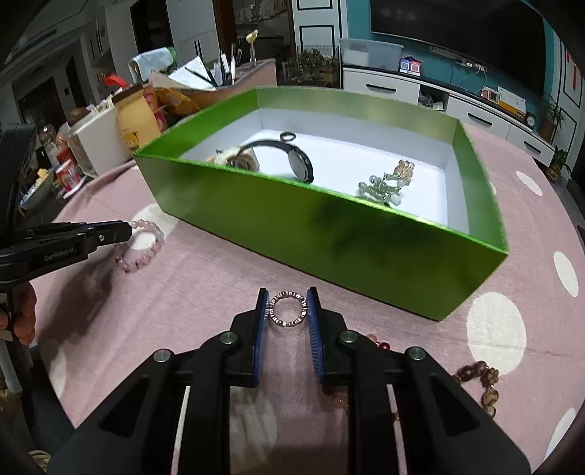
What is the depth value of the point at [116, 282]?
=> Approximately 6.1 inches.
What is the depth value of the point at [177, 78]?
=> Approximately 15.7 inches.
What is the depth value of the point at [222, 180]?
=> Approximately 4.7 inches.
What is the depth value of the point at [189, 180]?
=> Approximately 5.5 inches.
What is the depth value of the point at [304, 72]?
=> Approximately 59.8 inches.
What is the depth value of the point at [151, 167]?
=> Approximately 6.1 inches.
